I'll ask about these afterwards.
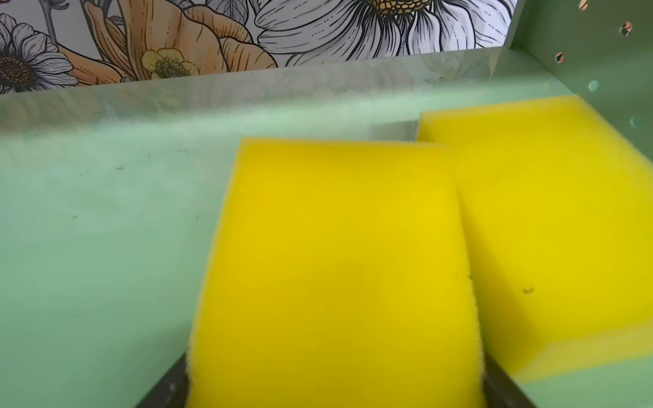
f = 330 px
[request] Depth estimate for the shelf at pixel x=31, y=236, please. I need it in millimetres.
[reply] 145 mm.
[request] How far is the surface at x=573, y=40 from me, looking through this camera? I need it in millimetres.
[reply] 177 mm.
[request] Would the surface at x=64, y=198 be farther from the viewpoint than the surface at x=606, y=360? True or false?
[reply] True.
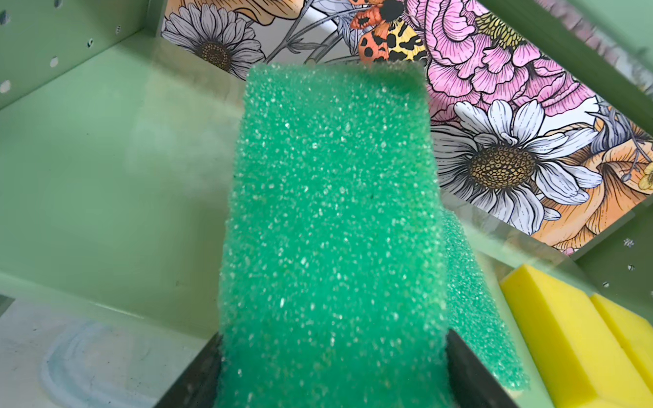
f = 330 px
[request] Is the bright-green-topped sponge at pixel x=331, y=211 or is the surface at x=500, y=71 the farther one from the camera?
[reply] The surface at x=500, y=71.
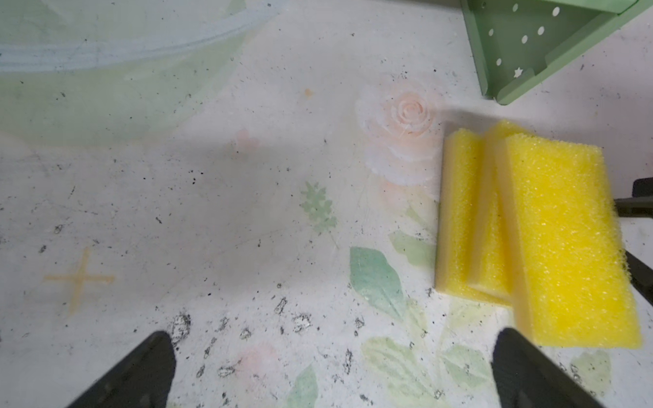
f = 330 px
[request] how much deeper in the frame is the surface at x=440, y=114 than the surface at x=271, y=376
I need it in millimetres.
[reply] 67 mm.
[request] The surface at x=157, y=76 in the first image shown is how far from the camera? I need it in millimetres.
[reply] 381 mm.
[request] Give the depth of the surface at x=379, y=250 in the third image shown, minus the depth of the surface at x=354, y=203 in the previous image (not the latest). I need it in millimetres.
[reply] 139 mm.
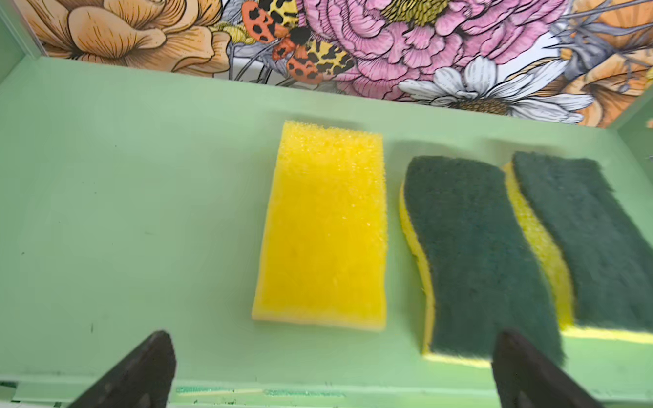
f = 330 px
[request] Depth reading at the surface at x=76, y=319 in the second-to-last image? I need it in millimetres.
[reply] 188 mm.
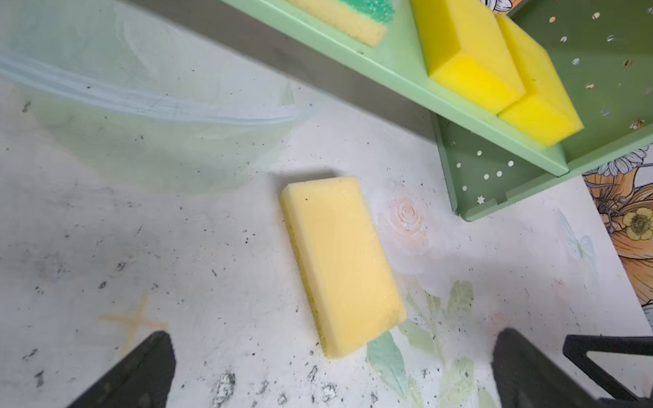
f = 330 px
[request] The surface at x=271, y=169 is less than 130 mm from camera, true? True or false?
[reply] False.
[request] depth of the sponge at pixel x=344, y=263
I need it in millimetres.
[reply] 249 mm.
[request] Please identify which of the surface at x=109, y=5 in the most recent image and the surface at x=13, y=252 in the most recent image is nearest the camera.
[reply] The surface at x=13, y=252 in the most recent image.
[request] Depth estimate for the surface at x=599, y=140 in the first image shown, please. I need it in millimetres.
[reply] 114 mm.
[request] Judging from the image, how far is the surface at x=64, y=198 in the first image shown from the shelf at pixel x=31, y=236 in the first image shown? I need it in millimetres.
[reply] 18 mm.
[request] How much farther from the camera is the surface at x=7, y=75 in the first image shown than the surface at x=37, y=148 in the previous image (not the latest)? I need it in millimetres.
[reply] 156 mm.
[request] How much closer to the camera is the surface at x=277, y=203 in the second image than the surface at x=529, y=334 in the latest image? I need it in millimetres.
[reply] 281 mm.
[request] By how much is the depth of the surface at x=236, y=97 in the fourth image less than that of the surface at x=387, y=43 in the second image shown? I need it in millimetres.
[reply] 147 mm.
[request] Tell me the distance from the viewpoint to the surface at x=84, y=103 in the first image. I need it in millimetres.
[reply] 189 mm.
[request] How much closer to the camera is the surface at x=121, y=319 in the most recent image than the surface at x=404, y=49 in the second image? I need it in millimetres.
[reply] 218 mm.
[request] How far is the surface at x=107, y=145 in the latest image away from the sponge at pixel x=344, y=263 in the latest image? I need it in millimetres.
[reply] 172 mm.
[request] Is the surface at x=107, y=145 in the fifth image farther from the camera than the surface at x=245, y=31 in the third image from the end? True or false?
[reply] False.
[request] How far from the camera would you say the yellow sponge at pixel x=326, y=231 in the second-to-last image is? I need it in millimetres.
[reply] 182 mm.
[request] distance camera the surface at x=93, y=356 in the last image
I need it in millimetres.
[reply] 174 mm.
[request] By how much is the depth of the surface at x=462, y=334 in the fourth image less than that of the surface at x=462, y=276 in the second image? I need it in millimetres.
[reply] 41 mm.
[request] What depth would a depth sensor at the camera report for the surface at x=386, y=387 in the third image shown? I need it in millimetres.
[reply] 219 mm.
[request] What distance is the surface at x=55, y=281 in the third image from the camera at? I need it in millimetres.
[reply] 189 mm.
